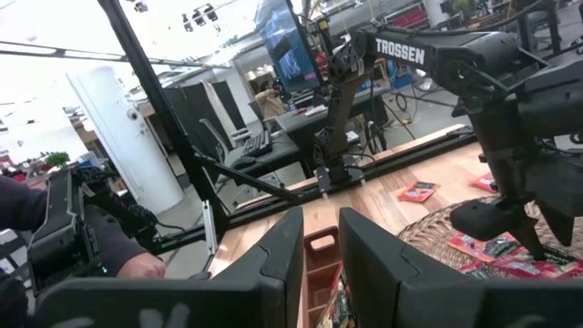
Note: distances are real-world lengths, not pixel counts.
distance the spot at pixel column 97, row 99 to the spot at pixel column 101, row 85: 18.8 cm.
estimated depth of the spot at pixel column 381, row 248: 7.3 cm.
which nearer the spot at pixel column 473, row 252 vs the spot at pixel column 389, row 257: The spot at pixel column 389, row 257.
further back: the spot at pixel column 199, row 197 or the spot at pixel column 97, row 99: The spot at pixel column 97, row 99.
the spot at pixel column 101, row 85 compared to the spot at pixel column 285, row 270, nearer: The spot at pixel column 285, row 270.
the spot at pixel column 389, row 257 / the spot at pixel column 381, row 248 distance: 0.5 cm.
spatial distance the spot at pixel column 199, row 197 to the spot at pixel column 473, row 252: 64.8 cm.
